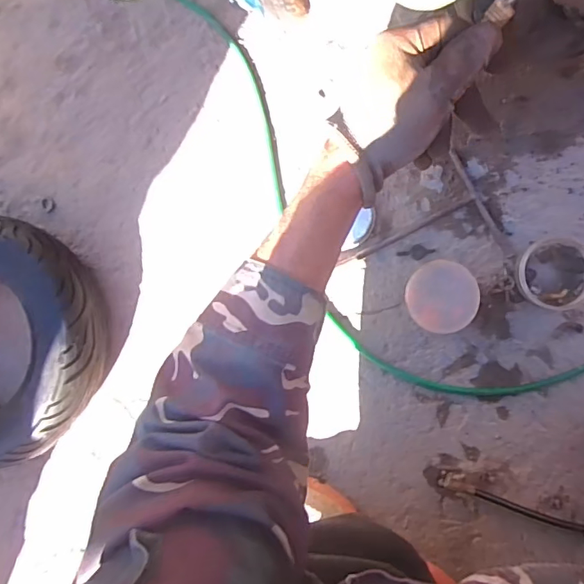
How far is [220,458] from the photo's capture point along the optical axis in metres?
0.315

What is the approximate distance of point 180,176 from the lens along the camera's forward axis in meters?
0.705

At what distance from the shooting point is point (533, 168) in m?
0.549

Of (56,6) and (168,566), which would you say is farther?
(56,6)

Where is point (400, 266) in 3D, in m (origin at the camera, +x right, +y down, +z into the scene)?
(0.143, -0.033, 0.603)

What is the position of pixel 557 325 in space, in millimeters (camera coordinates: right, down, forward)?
(322, 39, 545)

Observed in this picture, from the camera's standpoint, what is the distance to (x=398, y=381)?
0.606m

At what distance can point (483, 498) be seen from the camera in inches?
22.47

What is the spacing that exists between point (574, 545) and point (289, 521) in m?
0.436

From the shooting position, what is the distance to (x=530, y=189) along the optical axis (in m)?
0.552

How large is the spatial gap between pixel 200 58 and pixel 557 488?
0.720 m

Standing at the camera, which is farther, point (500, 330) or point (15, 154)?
point (15, 154)

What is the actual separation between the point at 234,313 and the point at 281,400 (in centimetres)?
6.9

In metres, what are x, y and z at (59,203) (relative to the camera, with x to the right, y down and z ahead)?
(-0.323, -0.129, 0.735)

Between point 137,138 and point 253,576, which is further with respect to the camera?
point 137,138

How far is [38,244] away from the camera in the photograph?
66.4cm

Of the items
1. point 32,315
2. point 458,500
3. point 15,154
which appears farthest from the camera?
point 15,154

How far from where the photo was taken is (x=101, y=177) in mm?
725

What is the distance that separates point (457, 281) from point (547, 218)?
147 millimetres

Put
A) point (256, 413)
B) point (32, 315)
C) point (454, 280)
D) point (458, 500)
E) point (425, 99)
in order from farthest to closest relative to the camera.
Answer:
point (32, 315) > point (458, 500) > point (454, 280) > point (256, 413) > point (425, 99)

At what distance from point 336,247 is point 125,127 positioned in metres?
0.487

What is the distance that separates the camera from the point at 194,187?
28.07 inches

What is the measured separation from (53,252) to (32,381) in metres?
0.165
